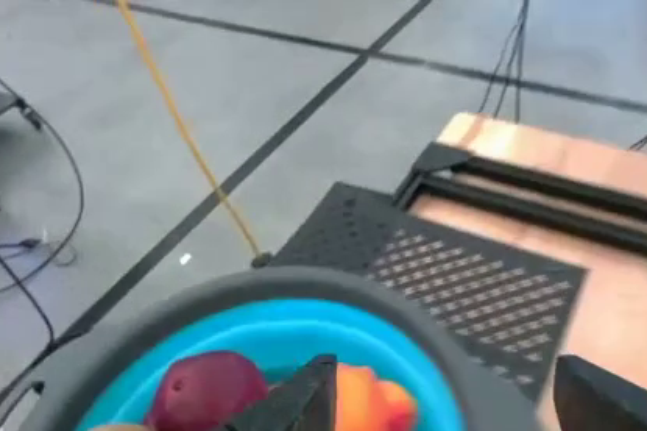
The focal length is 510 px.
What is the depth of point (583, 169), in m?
0.624
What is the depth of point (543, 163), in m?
0.643
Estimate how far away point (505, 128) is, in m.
0.696
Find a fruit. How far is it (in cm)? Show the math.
Pixel: (214, 384)
Edge pixels: (147, 422), (251, 363)
Apparent size = √((251 - 147)² + (422 - 363)²) = 120 px
Physical size ≈ 4.8 cm
Distance from the camera = focal length × physical size / apparent size = 510 × 4.8 / 120 = 20.4 cm
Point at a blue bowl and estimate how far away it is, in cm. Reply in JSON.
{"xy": [284, 330], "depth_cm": 27.6}
